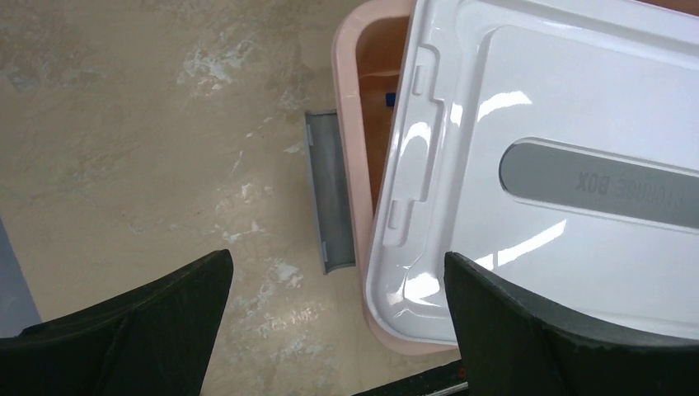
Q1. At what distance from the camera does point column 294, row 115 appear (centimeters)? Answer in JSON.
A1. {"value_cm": 34.1}

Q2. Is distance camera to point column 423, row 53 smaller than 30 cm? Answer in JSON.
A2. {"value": true}

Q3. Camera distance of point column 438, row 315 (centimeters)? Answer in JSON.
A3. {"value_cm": 21.0}

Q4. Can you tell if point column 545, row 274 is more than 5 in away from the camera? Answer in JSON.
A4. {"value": true}

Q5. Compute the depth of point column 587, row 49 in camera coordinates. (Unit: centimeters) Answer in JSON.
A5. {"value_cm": 20.6}

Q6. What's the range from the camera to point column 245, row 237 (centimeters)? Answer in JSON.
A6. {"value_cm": 34.6}

